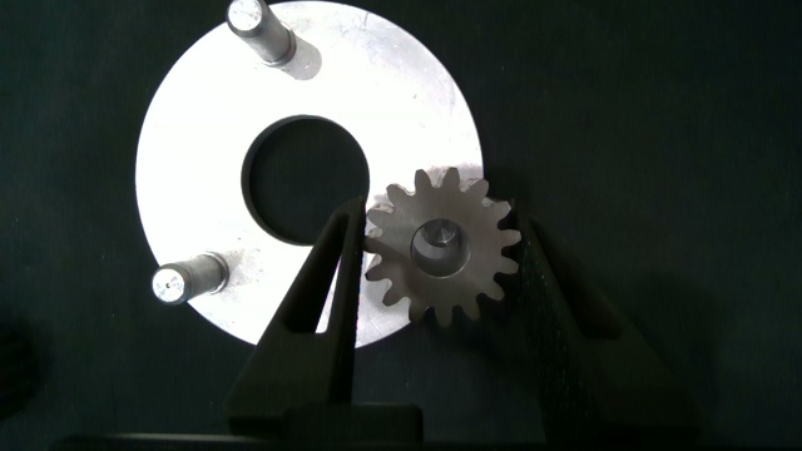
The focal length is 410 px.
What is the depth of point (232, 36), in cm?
15.0
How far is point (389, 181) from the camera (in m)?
0.152
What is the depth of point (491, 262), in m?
0.111
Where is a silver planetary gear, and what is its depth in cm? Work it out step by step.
Location: (458, 257)
Edges: (442, 176), (442, 325)
Size in pixels = 325 − 176 = 149 px
Actual size ≈ 4.1 cm
Depth = focal length × actual size / size in pixels = 410 × 4.1 / 149 = 11.3 cm
